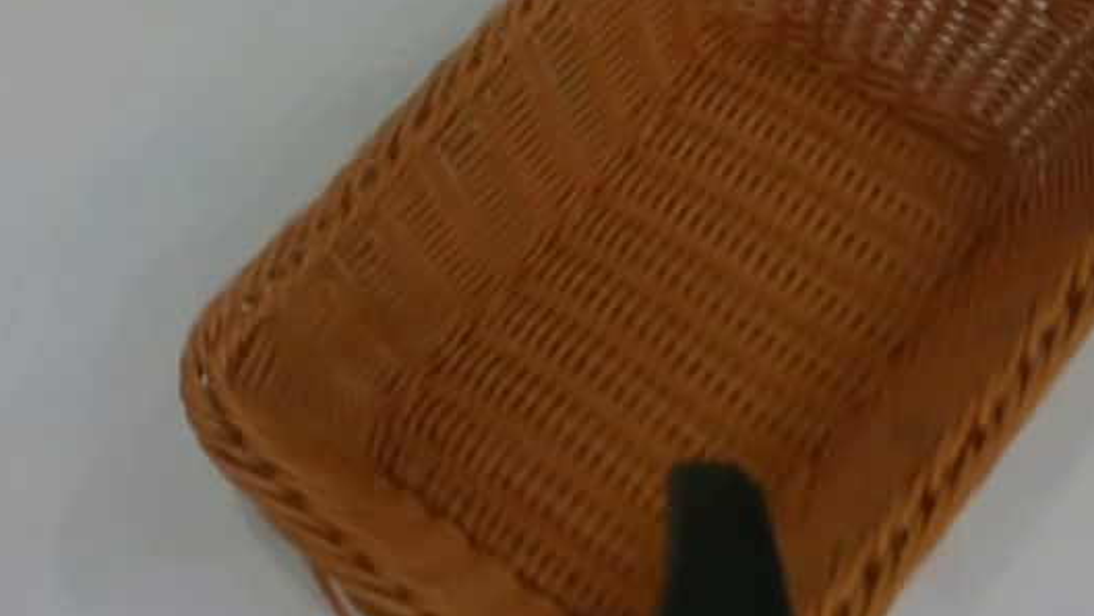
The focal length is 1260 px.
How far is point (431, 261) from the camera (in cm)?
43.4
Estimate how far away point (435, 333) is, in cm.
44.8
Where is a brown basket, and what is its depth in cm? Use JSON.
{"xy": [784, 185], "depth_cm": 47.3}
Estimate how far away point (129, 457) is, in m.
0.46
